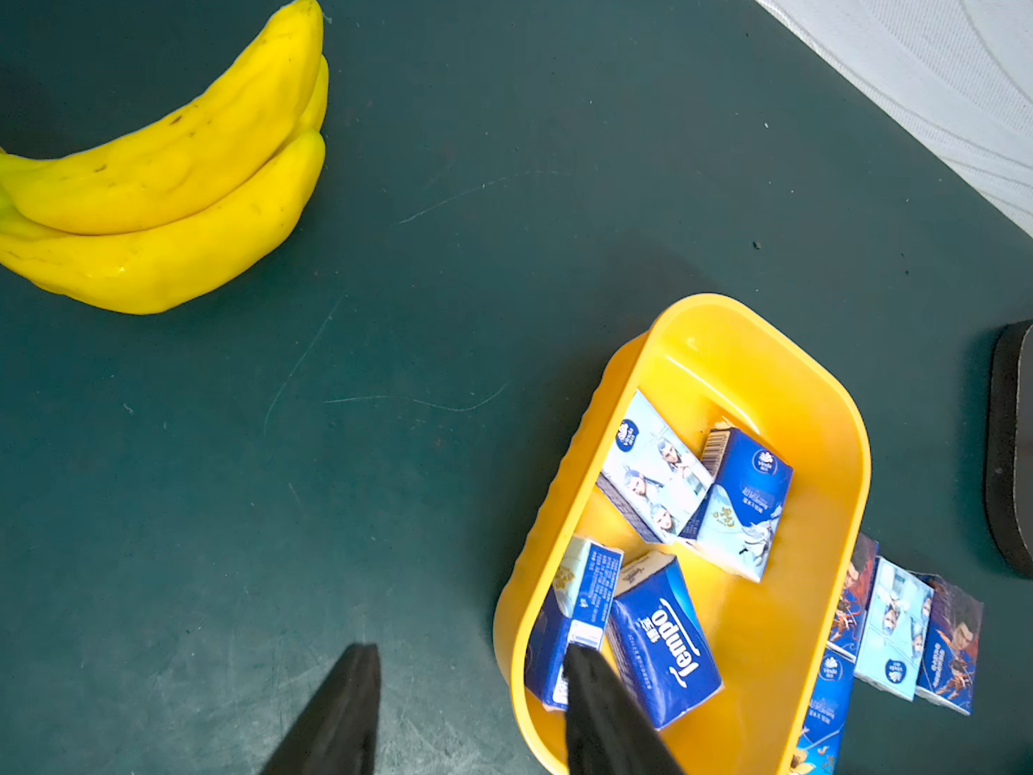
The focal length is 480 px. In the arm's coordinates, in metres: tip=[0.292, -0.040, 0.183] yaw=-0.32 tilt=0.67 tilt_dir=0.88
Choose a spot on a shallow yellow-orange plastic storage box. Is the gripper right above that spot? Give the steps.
Shallow yellow-orange plastic storage box: pixel (714, 364)
Where the gripper would land: (386, 557)
Gap right in the image ≈ 0.207 m
Gap up in the image ≈ 0.109 m
Image right, in the arm's axes = (cos(yaw), sin(yaw)) = (cos(-0.32), sin(-0.32)) = (0.949, -0.315)
Image up, in the arm's axes = (-sin(yaw), cos(yaw)) = (0.315, 0.949)
Move = gap right * image right + gap up * image up = 0.207 * (0.949, -0.315) + 0.109 * (0.315, 0.949) = (0.231, 0.038) m
Goal = tip + move = (0.292, -0.040) + (0.231, 0.038) = (0.523, -0.002) m
Length of the move = sqrt(0.231^2 + 0.038^2) = 0.234 m
Lined up (within 0.02 m)? 0.234 >= 0.02, so no
